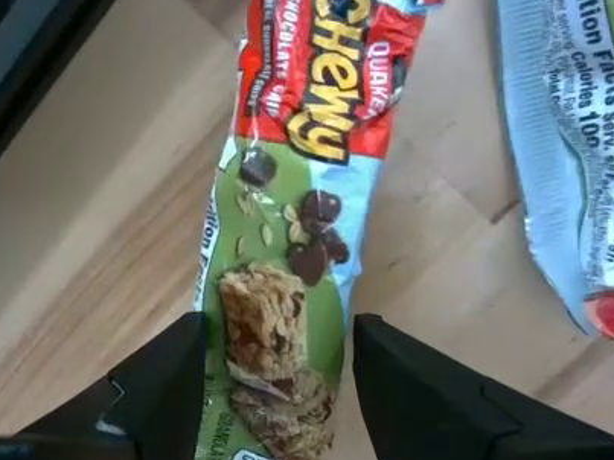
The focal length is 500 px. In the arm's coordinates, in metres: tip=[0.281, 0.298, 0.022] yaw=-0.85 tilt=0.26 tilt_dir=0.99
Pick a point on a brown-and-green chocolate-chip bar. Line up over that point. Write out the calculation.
Brown-and-green chocolate-chip bar: at (276, 274)
Going straight down, the gripper lands at: (280, 334)
Gap right in the image ≈ -0.001 m
Gap up in the image ≈ 0.016 m
Image right, in the arm's axes = (cos(yaw), sin(yaw)) = (cos(-0.85), sin(-0.85)) = (0.660, -0.751)
Image up, in the arm's axes = (-sin(yaw), cos(yaw)) = (0.751, 0.660)
Move = gap right · image right + gap up · image up = -0.001 · (0.660, -0.751) + 0.016 · (0.751, 0.660) = (0.011, 0.011) m
New position = tip + move = (0.281, 0.298) + (0.011, 0.011) = (0.292, 0.309) m
Length of the move = √(0.011² + 0.011²) = 0.016 m
Lined up before moving (within 0.02 m)? 0.016 < 0.02, so yes
